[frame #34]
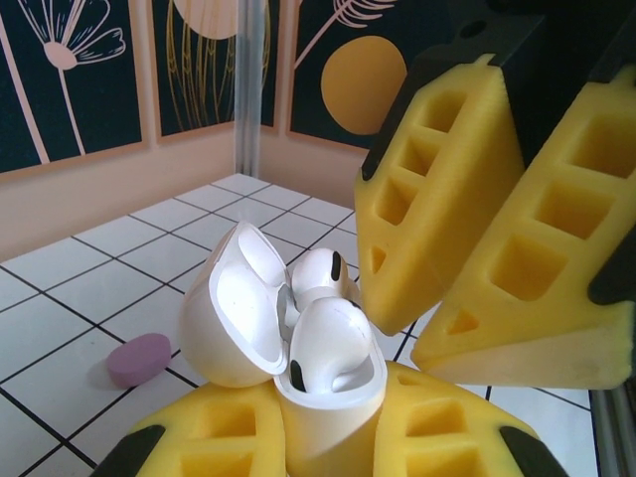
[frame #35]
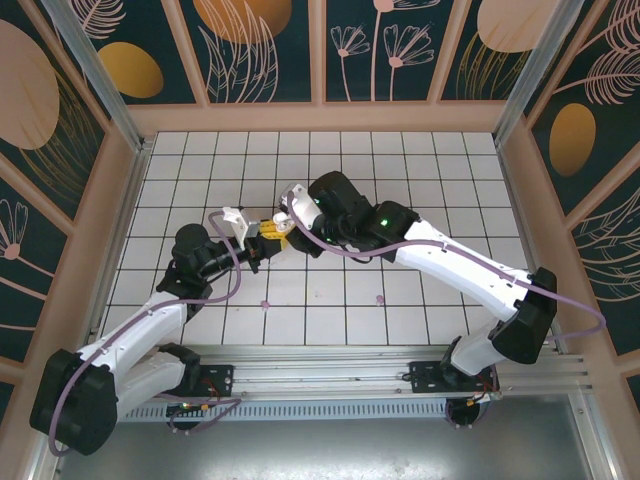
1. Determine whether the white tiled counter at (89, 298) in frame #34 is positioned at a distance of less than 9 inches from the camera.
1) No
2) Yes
1
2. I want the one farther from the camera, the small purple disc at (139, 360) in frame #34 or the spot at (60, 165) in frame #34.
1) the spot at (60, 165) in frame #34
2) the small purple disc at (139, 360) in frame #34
1
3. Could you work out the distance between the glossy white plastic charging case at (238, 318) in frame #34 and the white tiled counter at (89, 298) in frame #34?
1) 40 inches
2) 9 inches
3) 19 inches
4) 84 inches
3
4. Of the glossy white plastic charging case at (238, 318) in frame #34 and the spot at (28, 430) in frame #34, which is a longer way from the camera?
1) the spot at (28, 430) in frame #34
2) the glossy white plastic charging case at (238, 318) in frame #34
1
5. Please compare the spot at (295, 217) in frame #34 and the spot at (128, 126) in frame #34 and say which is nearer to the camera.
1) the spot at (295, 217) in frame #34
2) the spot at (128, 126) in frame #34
2
